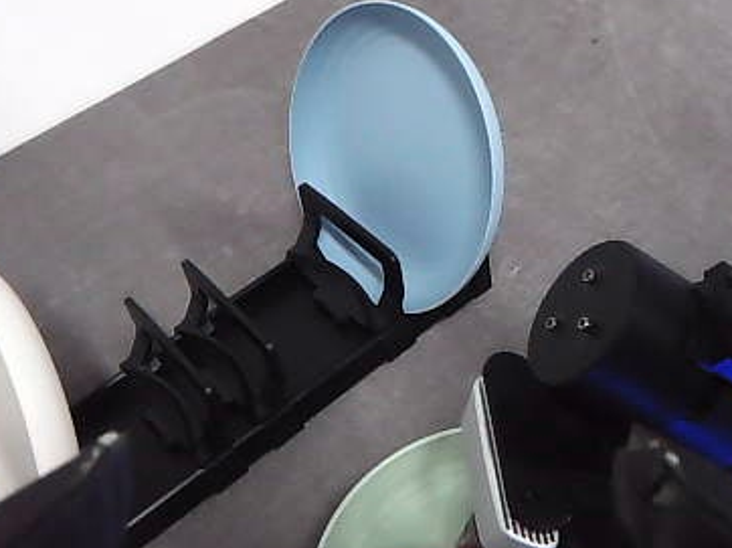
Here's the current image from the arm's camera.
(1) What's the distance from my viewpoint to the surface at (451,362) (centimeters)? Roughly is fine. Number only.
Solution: 61
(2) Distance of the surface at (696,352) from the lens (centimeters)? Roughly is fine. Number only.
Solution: 33
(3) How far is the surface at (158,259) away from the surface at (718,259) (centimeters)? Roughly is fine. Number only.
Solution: 41
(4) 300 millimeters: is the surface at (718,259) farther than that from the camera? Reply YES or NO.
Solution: YES.
